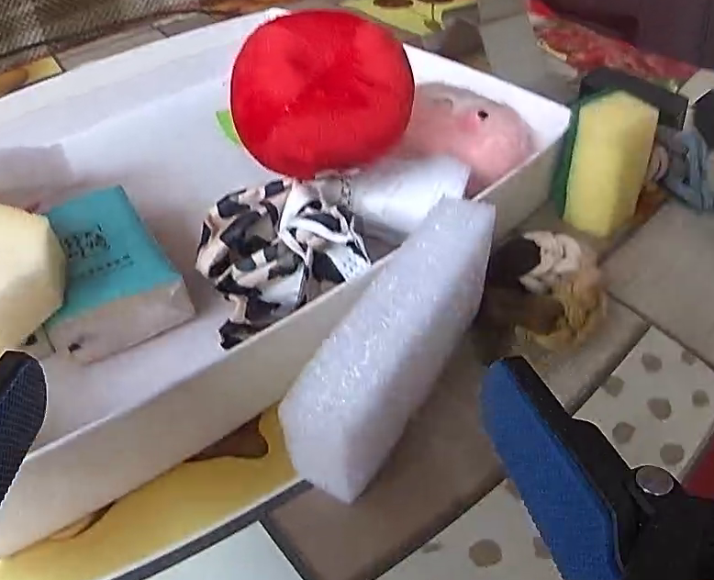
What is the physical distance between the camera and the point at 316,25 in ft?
0.608

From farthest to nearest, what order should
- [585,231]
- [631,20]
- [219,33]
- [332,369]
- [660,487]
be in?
1. [631,20]
2. [219,33]
3. [585,231]
4. [332,369]
5. [660,487]

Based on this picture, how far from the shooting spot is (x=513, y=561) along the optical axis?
5.65 inches

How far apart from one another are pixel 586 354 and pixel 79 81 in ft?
1.017

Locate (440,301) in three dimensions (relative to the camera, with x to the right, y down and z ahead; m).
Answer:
(0.022, 0.003, 0.152)

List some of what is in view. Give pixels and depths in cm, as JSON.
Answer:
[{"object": "table", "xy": [685, 309], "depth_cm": 21.3}, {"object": "red ball", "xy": [322, 94], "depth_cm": 17.7}, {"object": "white box", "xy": [124, 420], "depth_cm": 13.2}]

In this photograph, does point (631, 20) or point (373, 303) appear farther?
point (631, 20)

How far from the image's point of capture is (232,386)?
0.156m

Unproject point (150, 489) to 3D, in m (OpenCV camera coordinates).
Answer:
(-0.060, 0.062, 0.157)

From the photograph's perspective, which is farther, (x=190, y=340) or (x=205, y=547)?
(x=190, y=340)

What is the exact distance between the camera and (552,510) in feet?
0.280

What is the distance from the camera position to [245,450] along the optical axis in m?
0.169

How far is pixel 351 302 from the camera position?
171mm

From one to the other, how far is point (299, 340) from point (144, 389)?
58mm

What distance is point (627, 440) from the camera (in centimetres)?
17.2

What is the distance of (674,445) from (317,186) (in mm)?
158

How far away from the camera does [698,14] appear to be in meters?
0.532

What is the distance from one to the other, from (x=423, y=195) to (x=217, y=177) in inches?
4.52
